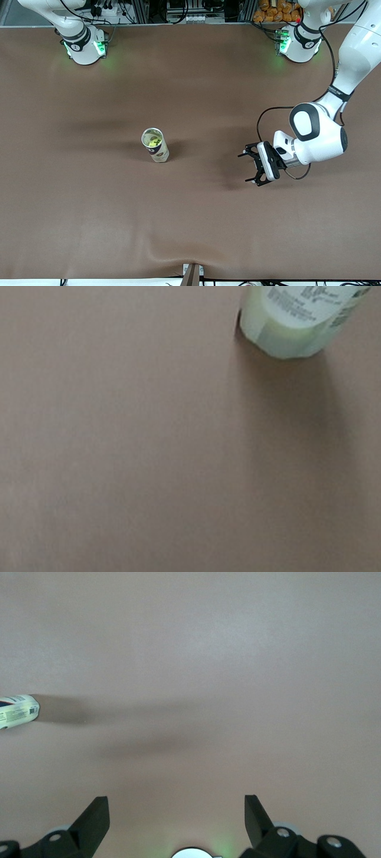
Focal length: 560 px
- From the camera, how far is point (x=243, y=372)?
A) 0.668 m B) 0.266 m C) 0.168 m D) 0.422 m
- D
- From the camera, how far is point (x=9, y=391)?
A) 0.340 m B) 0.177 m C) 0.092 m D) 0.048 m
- A
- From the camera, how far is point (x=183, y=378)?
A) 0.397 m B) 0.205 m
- A
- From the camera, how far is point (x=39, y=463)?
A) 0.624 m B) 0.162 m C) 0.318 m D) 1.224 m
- C
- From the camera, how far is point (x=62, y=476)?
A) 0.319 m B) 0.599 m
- A
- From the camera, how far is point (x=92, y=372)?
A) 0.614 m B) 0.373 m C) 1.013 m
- B
